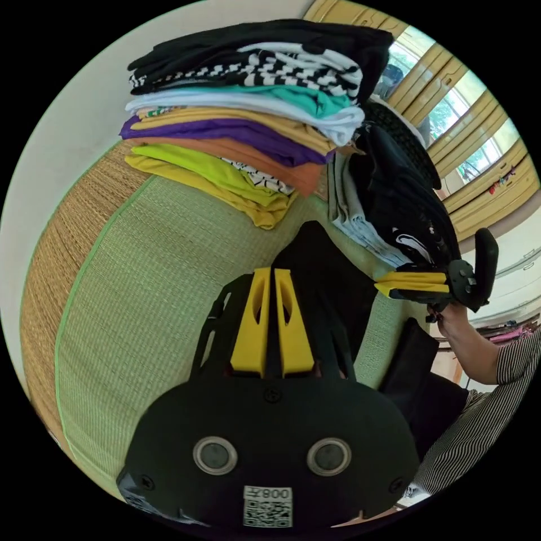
Measured in 3D, the distance from point [277, 223] to point [147, 258] is 26.9 centimetres.
Of the two, point [279, 150] and point [147, 258], the farther is point [147, 258].
The depth gap between point [155, 279] and the farther point [327, 204] is 12.3 centimetres.
Measured in 3D, the distance from point [279, 150] to point [150, 249] is 28.0 centimetres.
The estimated distance from point [155, 279] to point [327, 204] is 41.9 centimetres.
Looking through the camera, point [150, 249] is about 24.6 centimetres away.
Along the camera's viewing axis, point [277, 223] is 32.1 centimetres out.
